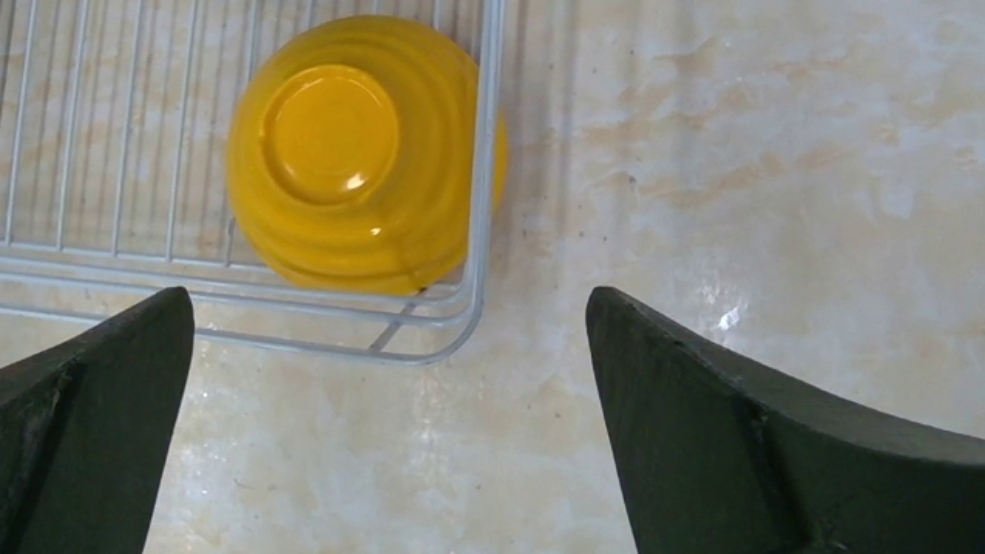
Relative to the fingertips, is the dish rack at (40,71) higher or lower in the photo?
Higher
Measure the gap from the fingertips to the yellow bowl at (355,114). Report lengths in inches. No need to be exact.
Approx. 4 inches
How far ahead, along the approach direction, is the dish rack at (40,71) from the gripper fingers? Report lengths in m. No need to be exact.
Approx. 0.21 metres
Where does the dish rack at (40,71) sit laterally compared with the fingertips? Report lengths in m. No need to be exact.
Left 0.20 metres
